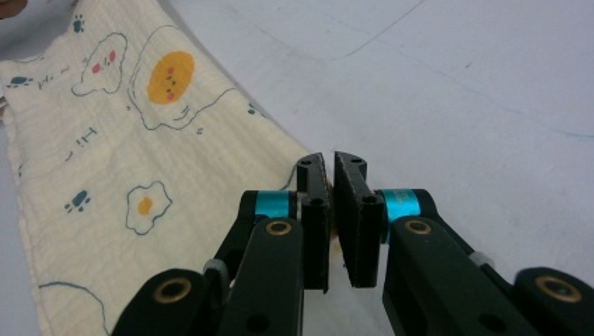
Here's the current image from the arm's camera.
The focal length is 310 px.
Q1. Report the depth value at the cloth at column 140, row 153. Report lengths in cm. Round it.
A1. roughly 19 cm

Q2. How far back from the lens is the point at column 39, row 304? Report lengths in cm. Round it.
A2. roughly 15 cm

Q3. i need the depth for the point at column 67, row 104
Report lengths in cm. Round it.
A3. roughly 24 cm

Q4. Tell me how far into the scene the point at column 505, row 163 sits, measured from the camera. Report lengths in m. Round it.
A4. roughly 0.13 m

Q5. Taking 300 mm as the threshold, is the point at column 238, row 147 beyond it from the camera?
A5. no

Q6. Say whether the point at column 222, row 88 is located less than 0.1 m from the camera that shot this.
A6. no

